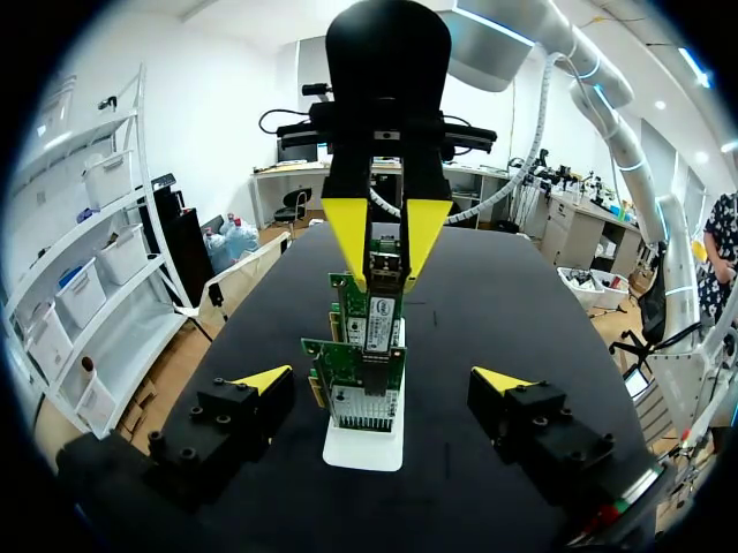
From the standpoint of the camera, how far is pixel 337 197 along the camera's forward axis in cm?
11.4

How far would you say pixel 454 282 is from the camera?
1.532 ft

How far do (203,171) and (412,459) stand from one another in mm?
2461

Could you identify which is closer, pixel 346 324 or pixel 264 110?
pixel 346 324

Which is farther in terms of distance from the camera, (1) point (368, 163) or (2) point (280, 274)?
(2) point (280, 274)

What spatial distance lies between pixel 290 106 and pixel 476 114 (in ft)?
7.828

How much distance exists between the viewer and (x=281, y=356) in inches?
12.18

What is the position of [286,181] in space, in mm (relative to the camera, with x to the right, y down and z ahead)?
(-1287, -1378, 2951)

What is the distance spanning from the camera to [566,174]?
1468 millimetres

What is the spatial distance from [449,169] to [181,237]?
2408 millimetres

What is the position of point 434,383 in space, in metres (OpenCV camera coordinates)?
(0.067, 0.127, 0.280)

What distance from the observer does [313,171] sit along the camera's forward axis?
7.463 feet

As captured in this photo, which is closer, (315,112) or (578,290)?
(315,112)

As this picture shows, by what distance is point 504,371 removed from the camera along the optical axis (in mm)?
286

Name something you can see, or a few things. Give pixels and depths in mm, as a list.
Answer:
- small silver metal optical module (385, 266): 110 mm

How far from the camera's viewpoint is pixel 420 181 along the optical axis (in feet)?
0.370

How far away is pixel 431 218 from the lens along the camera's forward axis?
108mm

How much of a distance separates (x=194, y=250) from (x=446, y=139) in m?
1.741
